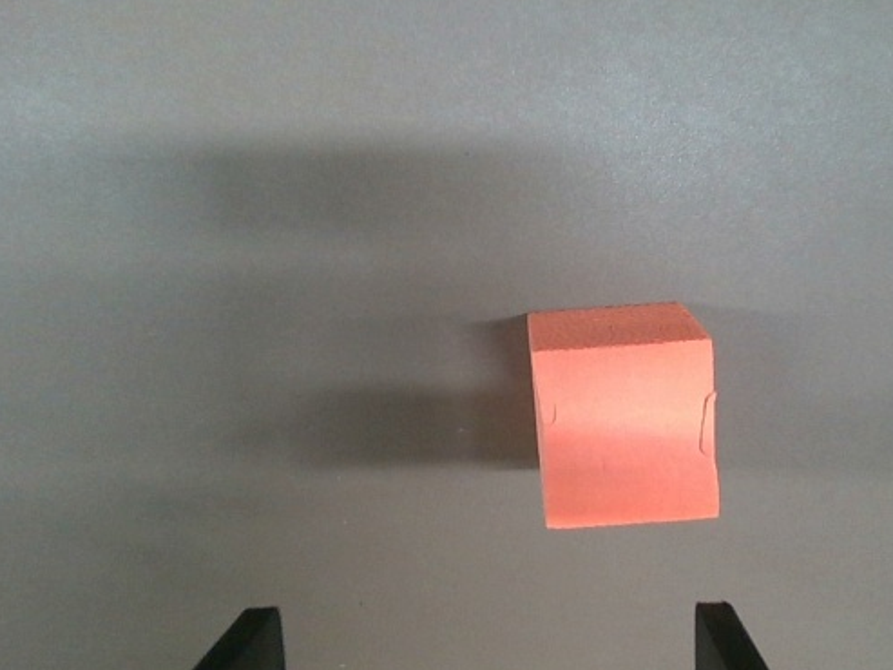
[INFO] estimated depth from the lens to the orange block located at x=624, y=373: 8.7 inches
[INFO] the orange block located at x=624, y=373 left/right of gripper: right
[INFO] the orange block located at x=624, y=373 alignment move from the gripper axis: right: 1.5 inches and up: 1.9 inches
